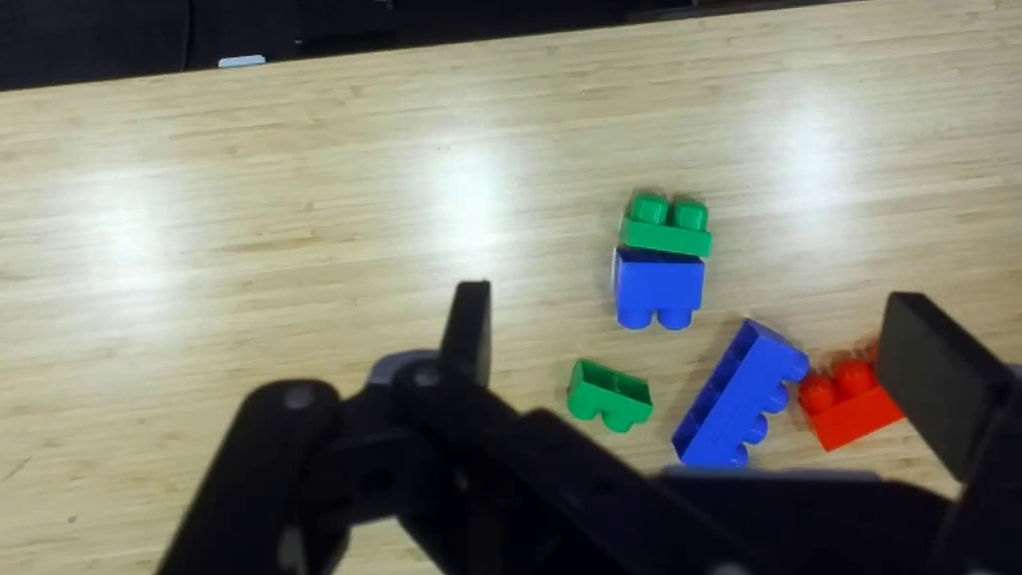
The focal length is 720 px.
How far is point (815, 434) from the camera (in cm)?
59.9
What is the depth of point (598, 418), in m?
0.613
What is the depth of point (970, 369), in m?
0.128
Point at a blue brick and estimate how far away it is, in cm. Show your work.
Location: (741, 392)
Edges: (706, 383), (766, 421)
Apparent span = √((766 − 706)² + (421 − 383)²) = 71 px
Actual span ≈ 6.0 cm
Depth = focal length × actual span / apparent span = 720 × 6.0 / 71 = 60.8 cm
